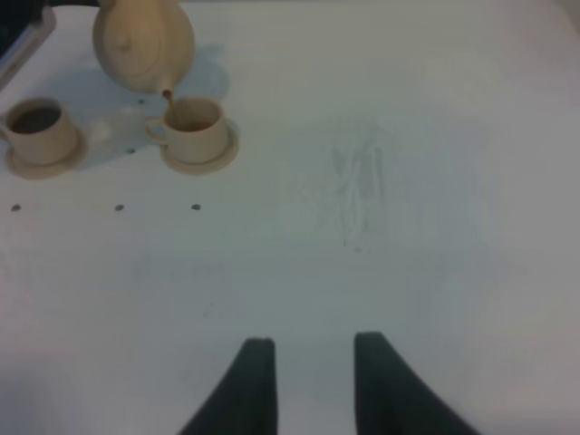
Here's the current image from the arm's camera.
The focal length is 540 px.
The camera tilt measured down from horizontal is 49°.
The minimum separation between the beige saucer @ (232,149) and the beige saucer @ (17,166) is 7.2 cm.
